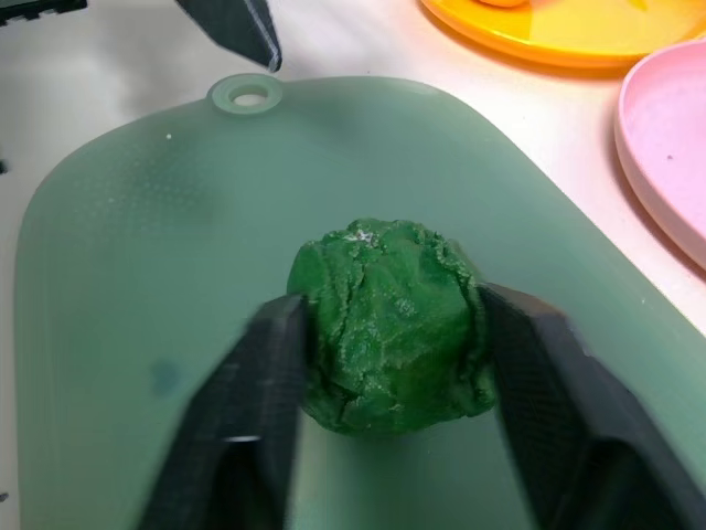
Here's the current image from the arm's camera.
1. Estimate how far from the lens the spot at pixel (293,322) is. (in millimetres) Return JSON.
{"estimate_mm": 87}
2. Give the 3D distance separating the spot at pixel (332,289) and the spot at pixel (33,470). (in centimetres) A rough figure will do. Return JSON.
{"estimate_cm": 10}
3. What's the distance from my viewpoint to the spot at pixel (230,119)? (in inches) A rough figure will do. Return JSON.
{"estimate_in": 8}
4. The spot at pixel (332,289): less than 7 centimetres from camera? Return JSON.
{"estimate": false}
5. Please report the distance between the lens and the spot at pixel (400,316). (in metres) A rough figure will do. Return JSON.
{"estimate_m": 0.09}
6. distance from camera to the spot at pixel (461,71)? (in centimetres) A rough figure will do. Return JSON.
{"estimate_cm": 25}
